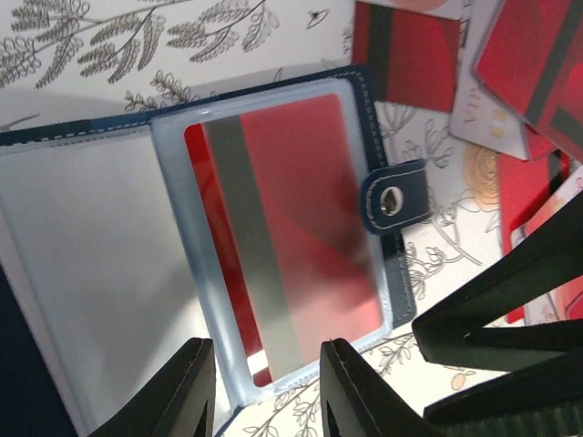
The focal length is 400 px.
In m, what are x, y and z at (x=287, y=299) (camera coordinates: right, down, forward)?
(-0.002, 0.026, 0.129)

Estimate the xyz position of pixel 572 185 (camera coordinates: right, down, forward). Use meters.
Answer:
(0.144, -0.017, 0.212)

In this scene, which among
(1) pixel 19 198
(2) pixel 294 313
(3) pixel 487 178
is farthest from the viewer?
(3) pixel 487 178

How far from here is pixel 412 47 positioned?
15.7 centimetres

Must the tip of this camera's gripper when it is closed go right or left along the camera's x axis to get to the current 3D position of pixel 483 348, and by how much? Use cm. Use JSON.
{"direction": "right", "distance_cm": 6.2}

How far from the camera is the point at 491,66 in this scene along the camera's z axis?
17.6 centimetres

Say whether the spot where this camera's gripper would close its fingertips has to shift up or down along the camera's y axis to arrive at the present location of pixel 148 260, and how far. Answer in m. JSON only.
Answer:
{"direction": "up", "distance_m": 0.022}

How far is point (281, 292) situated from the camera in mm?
128

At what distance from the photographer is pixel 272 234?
12.4 cm

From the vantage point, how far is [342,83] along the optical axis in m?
0.136

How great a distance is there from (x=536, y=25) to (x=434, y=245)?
0.370ft

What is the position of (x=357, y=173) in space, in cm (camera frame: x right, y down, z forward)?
(2.2, -1.6, 13.8)

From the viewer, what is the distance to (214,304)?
0.119 metres

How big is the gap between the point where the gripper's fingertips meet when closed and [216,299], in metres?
0.031

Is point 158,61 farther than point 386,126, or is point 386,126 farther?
point 386,126

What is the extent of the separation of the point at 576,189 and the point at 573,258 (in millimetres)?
136

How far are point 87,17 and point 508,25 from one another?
0.172 metres

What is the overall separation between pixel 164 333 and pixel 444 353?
0.086 metres

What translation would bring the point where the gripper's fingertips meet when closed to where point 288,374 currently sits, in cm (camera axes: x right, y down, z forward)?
(0.4, 1.8, 3.7)

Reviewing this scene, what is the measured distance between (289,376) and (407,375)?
0.069 m

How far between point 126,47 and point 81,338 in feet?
0.275

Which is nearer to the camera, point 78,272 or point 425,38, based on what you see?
point 78,272

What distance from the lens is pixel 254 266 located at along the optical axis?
12.2 centimetres

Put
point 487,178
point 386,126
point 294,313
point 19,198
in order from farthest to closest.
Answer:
1. point 487,178
2. point 386,126
3. point 294,313
4. point 19,198

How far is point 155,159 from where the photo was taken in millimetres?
109

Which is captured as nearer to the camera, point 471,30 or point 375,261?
point 375,261

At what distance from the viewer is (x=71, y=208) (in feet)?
0.332
